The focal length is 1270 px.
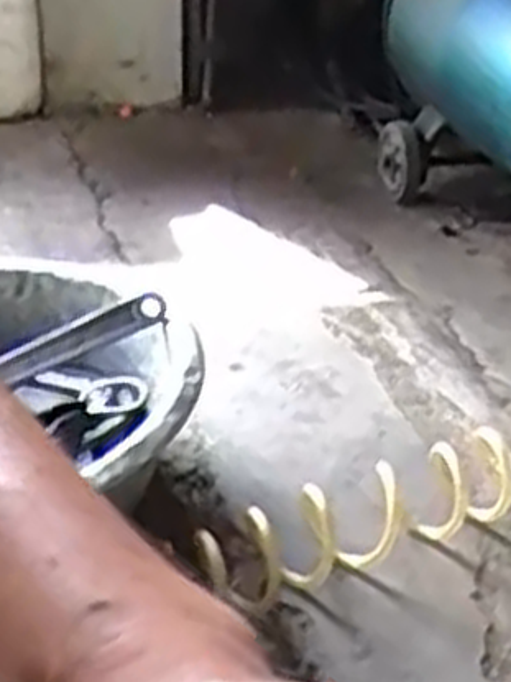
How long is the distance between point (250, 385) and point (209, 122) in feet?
2.63

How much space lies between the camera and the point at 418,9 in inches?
60.54

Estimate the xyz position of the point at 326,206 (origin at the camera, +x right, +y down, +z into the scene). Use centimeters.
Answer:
(9.2, -17.5, 163.5)

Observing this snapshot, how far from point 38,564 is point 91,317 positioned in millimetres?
822

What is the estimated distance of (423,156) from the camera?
1.57 metres

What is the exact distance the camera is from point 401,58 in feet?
5.43

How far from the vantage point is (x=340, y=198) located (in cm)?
166.5

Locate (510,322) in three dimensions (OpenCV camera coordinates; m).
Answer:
(0.273, -0.019, 1.342)

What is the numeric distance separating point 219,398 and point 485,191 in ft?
2.09

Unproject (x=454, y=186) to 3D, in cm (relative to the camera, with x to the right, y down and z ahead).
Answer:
(26.2, -20.4, 165.3)

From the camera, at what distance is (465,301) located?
137.0 cm

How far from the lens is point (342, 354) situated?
1236mm

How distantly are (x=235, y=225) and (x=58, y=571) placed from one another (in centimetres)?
122.1

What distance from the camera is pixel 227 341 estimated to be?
4.152ft

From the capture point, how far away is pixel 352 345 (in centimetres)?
125.3

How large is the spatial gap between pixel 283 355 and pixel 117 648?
933mm

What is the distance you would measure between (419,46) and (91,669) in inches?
53.12

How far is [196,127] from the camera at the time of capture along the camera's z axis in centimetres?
188.4
